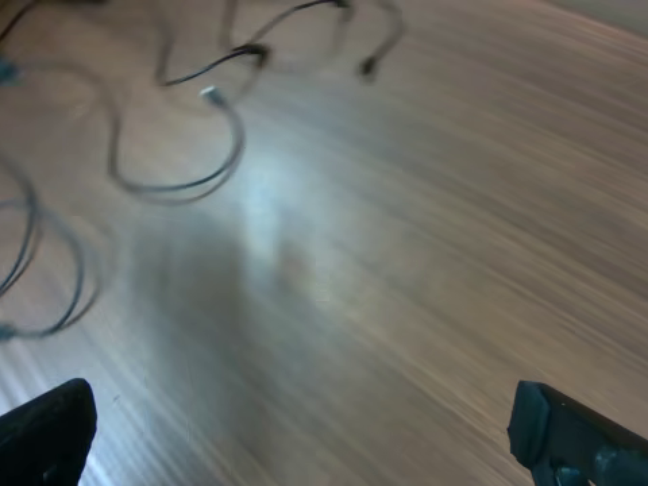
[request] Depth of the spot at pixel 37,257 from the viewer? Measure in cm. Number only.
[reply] 42.1
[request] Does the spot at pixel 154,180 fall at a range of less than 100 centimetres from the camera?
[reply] Yes
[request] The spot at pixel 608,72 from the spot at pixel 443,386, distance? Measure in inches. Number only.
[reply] 12.8
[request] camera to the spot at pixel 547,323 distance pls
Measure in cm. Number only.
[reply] 33.4
